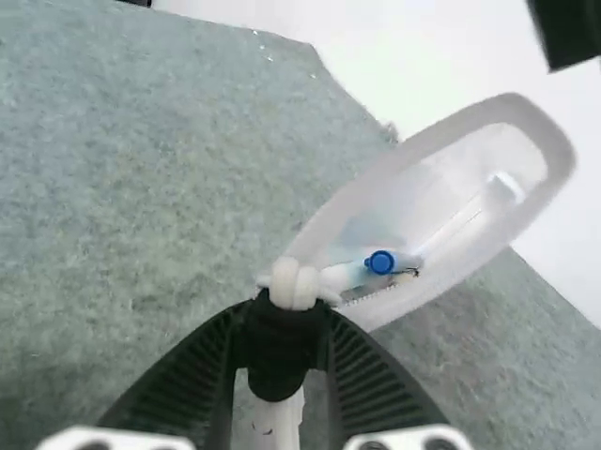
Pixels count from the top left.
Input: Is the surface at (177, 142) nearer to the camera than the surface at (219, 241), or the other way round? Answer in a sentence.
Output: Of the surface at (219, 241) and the surface at (177, 142), the lower depth value goes to the surface at (219, 241).
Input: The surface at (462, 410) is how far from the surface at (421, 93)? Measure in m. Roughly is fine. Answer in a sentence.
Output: The surface at (462, 410) lies at a distance from the surface at (421, 93) of about 0.39m.
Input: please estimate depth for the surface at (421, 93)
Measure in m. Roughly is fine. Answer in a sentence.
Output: The range from the camera to the surface at (421, 93) is 0.53m.
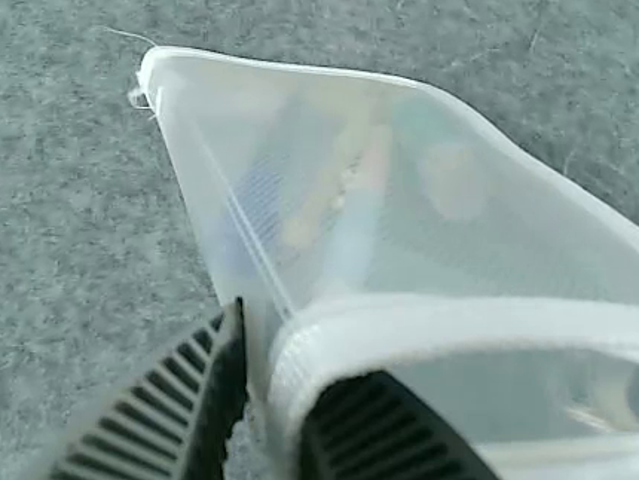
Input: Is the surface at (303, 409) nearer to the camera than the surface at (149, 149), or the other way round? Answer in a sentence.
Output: Of the surface at (149, 149) and the surface at (303, 409), the lower depth value goes to the surface at (303, 409).
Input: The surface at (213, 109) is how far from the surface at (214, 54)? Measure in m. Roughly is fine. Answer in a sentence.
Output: The surface at (213, 109) lies at a distance from the surface at (214, 54) of about 0.04m.
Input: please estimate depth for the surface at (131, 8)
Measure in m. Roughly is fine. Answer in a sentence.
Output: The range from the camera to the surface at (131, 8) is 0.29m.
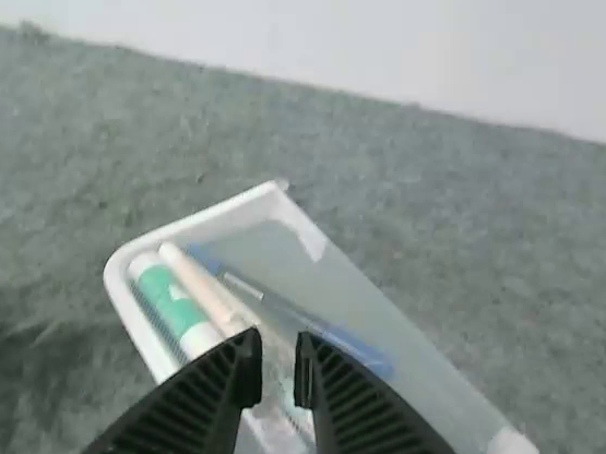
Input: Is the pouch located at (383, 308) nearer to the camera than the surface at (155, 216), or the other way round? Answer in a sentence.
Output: Of the surface at (155, 216) and the pouch located at (383, 308), the lower depth value goes to the pouch located at (383, 308).
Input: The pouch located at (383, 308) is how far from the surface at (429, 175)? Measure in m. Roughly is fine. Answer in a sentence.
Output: The pouch located at (383, 308) lies at a distance from the surface at (429, 175) of about 0.14m.
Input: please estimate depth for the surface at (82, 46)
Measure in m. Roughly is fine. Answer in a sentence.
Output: The range from the camera to the surface at (82, 46) is 0.51m.
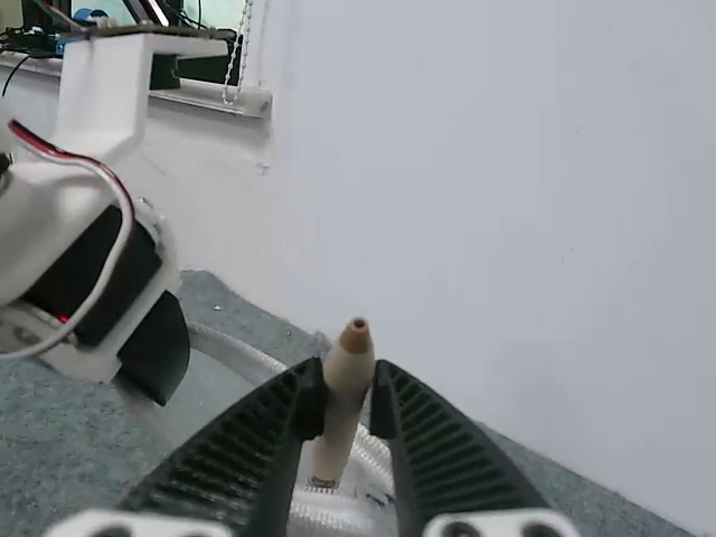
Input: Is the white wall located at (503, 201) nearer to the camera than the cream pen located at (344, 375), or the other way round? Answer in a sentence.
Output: Of the cream pen located at (344, 375) and the white wall located at (503, 201), the lower depth value goes to the cream pen.
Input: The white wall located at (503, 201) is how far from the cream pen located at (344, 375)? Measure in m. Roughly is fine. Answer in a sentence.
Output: The white wall located at (503, 201) lies at a distance from the cream pen located at (344, 375) of about 0.36m.
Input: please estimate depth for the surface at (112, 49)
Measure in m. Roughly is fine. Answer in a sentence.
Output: The range from the camera to the surface at (112, 49) is 0.14m.
